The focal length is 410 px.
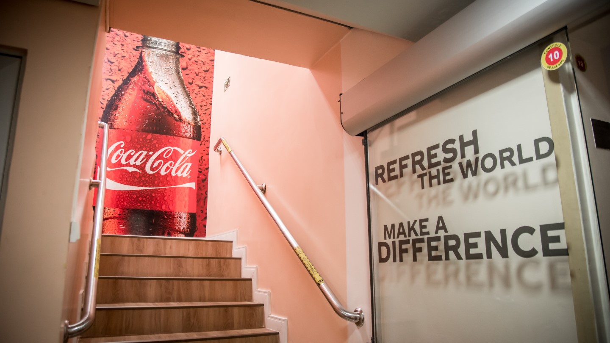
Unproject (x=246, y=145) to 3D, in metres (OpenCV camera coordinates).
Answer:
(-0.53, -0.24, 3.69)

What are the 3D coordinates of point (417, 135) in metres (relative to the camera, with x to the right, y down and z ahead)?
(0.46, -0.15, 1.67)

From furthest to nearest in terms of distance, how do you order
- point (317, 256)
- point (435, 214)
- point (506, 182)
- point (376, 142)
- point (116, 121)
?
point (116, 121), point (317, 256), point (376, 142), point (435, 214), point (506, 182)

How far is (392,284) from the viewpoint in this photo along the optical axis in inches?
67.8

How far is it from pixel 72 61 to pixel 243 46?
40.1 inches

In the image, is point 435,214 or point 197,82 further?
point 197,82

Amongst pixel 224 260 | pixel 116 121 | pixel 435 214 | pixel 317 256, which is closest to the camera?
pixel 435 214

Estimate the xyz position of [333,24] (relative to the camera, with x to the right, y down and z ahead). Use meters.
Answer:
(0.15, -0.76, 2.11)

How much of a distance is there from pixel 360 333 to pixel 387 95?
107cm

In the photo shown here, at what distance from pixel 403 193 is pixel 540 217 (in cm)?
59

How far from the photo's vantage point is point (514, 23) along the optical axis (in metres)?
1.19

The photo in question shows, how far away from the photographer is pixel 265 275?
2.94 metres

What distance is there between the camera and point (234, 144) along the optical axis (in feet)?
13.2

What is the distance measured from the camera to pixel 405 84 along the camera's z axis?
160cm

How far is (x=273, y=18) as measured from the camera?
200 centimetres

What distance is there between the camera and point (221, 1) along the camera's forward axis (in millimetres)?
1868

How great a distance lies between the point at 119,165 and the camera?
4.24 metres

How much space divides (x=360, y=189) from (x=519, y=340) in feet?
3.19

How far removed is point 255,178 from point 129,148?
172cm

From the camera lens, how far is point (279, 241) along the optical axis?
2807 mm

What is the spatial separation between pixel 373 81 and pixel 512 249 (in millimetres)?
879

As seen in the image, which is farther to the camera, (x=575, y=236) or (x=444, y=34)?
(x=444, y=34)

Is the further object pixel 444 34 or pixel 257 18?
pixel 257 18
